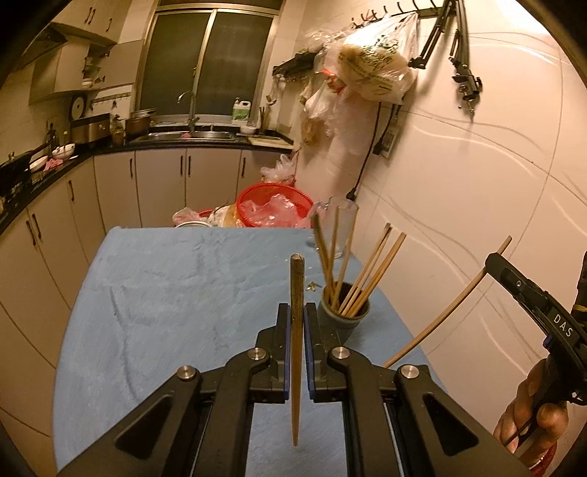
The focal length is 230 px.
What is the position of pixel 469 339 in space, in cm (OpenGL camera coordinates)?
(40.4, -20.0, -36.7)

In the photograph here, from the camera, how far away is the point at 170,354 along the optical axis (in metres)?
0.290

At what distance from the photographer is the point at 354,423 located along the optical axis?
4.8cm

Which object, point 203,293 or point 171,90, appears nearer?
point 203,293

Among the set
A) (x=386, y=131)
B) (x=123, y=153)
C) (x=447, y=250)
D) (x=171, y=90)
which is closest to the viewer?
(x=447, y=250)

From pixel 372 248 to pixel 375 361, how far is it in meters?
0.434

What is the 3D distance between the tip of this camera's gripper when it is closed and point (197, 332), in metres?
0.283

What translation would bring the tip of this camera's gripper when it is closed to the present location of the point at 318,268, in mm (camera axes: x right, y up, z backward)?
(64, -7, -425)

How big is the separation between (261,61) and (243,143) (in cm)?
98.6

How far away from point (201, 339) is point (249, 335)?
82 mm

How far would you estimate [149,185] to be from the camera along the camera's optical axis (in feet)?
4.153

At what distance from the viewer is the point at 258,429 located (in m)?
0.235

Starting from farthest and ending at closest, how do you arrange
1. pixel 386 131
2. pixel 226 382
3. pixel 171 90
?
pixel 171 90 > pixel 386 131 > pixel 226 382

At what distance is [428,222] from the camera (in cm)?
50.3

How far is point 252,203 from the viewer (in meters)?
0.822

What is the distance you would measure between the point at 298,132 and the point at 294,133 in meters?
0.061

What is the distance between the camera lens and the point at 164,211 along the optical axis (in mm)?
1426

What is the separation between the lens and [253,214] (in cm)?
80.0

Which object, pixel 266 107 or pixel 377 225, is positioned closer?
pixel 377 225

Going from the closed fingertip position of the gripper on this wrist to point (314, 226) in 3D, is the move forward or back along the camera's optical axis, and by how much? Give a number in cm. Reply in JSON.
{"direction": "forward", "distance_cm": 18.9}

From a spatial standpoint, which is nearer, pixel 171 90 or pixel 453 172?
pixel 453 172

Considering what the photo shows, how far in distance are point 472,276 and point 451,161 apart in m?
0.275

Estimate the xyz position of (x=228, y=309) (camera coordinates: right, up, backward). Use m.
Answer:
(-0.120, -0.107, -0.396)

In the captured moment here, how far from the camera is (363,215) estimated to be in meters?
0.769

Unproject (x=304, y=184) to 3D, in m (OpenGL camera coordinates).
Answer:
(0.068, 0.387, -1.255)

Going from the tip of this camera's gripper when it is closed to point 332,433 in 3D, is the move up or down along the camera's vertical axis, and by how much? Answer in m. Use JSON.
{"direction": "down", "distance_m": 0.228}

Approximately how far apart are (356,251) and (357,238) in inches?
1.93
